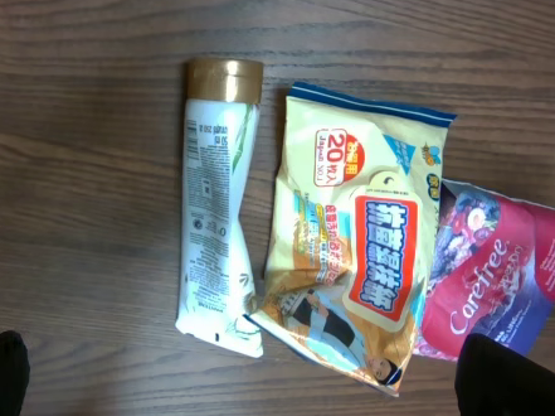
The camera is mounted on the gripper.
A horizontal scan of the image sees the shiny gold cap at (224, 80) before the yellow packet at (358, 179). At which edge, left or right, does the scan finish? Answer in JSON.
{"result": "right"}
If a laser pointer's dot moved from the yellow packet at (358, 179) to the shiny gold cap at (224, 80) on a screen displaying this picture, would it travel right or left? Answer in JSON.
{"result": "left"}
